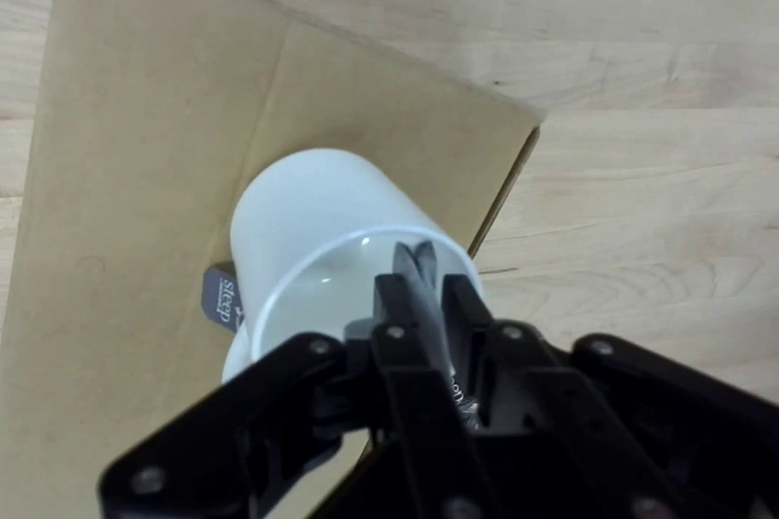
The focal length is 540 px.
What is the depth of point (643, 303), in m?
0.476
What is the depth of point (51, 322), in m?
0.241
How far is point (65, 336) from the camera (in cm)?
24.6
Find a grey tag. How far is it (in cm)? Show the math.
Location: (220, 298)
Endpoints: (213, 265), (225, 328)
Size in the image = √((225 − 213)² + (328 − 265)²) = 64 px
Physical size ≈ 3.1 cm
Depth = focal length × physical size ÷ size in the image = 540 × 3.1 ÷ 64 = 26.2 cm
